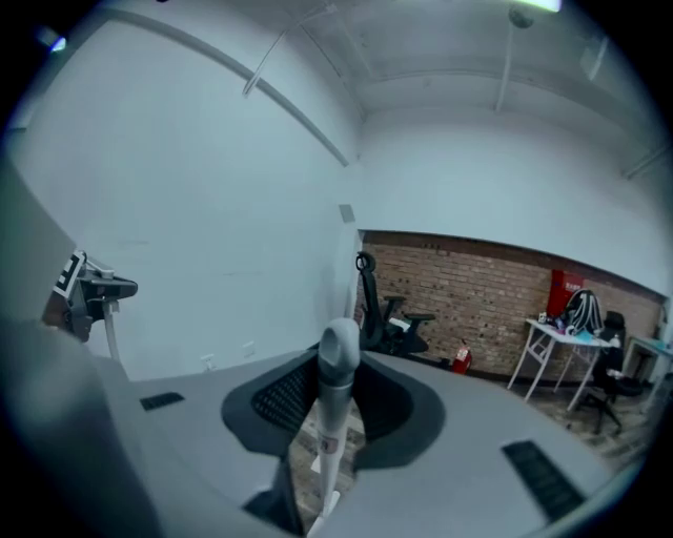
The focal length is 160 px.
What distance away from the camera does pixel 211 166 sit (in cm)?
58.4

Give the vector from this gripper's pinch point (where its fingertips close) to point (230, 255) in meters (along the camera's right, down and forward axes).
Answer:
(-0.588, -0.126, 0.677)

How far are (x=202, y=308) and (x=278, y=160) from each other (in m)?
1.02

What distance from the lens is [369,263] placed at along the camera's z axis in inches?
45.38

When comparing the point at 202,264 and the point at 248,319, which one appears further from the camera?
the point at 248,319

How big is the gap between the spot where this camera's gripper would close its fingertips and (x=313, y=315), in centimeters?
152.4

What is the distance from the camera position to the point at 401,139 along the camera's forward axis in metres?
1.44

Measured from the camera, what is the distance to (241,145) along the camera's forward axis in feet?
2.22

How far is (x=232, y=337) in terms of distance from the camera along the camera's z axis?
82.8 cm

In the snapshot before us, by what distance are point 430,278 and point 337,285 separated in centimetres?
101.8

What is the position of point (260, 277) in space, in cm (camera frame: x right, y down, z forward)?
(-50.6, 5.8, 97.3)

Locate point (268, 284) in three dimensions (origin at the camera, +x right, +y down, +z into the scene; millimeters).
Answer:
(-477, 105, 1039)

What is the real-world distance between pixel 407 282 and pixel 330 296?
862 millimetres

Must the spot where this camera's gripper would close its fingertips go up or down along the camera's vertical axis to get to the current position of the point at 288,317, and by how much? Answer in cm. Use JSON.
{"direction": "down", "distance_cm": 35.0}

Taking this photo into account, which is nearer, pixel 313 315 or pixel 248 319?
pixel 248 319

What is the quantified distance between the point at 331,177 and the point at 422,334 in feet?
6.23

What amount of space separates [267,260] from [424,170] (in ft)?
5.54

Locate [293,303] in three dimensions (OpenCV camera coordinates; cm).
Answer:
(-36.7, 28.5, 127.9)

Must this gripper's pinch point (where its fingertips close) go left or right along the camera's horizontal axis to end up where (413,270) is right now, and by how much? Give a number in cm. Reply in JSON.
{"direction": "right", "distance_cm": 81.4}

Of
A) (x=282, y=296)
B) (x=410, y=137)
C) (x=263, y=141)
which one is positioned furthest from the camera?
(x=410, y=137)

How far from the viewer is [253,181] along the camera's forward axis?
81.1 centimetres

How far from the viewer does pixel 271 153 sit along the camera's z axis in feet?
2.82

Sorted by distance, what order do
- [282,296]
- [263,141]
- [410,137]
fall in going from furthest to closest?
1. [410,137]
2. [282,296]
3. [263,141]

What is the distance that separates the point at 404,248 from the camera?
5.418 feet

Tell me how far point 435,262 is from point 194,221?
6.323ft

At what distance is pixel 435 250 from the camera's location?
4.894 ft
